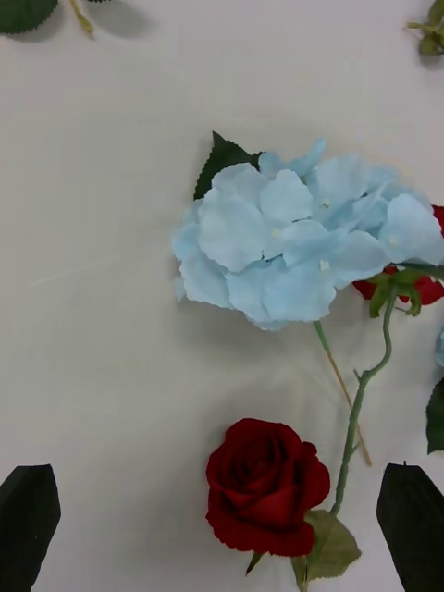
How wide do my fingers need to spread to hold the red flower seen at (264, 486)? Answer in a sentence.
The red flower seen at (264, 486) is approximately 7.4 centimeters in width.
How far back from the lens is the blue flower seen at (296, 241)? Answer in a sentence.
The blue flower seen at (296, 241) sits 17.7 centimeters from the camera.
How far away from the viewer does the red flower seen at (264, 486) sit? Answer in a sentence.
From the lens, the red flower seen at (264, 486) is about 22.7 centimeters away.
